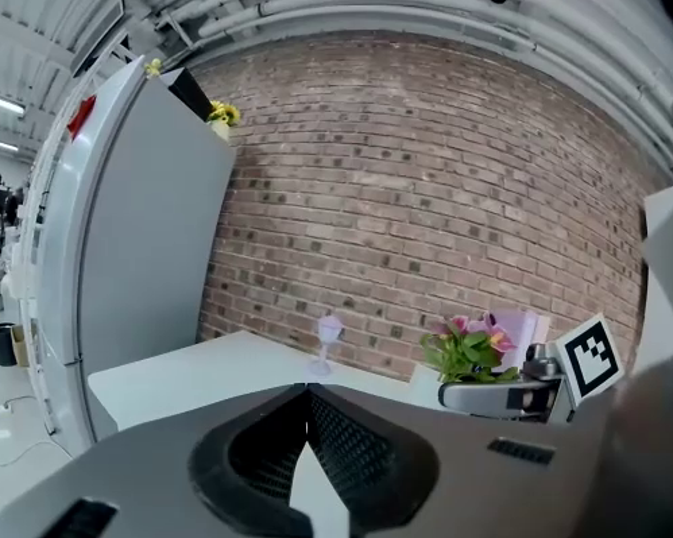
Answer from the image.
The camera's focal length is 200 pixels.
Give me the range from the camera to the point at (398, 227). 73.3 cm
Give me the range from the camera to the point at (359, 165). 77.0 cm
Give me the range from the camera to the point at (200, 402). 30.4 cm
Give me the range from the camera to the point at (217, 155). 66.9 cm
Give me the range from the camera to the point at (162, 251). 51.8 cm
